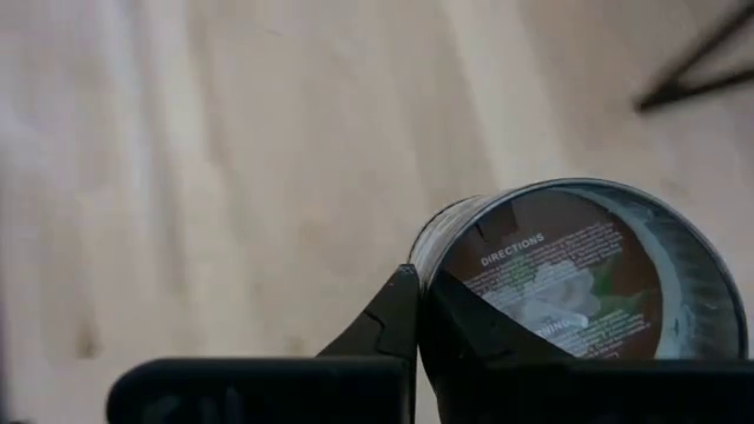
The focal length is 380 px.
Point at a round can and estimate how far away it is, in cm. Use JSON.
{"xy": [577, 253], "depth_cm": 10.8}
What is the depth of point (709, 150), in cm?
23.1
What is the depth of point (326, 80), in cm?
28.6
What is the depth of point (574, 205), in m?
0.109
